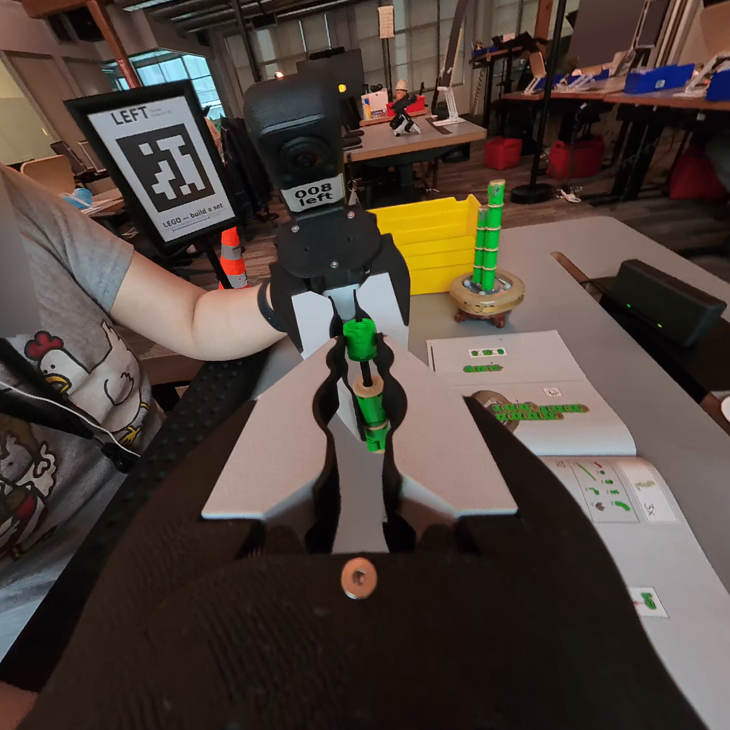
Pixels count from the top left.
[INFO] estimated depth of the point at (644, 76) (centimeters): 192
[INFO] shallower of the point at (43, 11) and the point at (572, 88): point at (572, 88)
[INFO] the point at (665, 625) distance from viewpoint (centimeters): 20
[INFO] Distance (the point at (43, 11), the point at (644, 76)) (centimeters): 717
